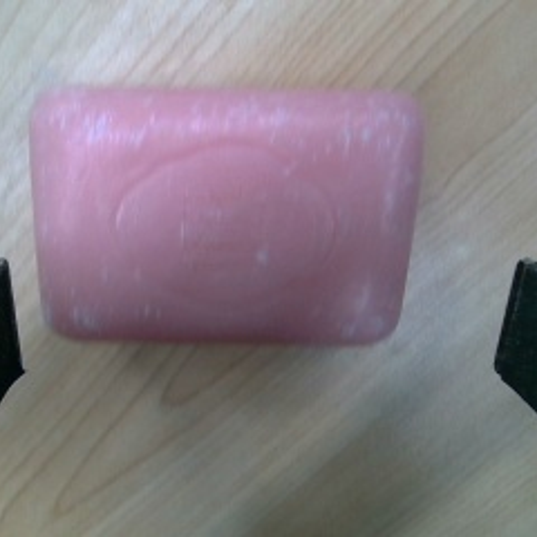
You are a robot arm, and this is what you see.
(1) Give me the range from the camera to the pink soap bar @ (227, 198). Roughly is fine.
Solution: 9 centimeters
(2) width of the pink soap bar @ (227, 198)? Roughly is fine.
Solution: 5 centimeters
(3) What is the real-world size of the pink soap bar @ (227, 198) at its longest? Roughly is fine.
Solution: 7 centimeters
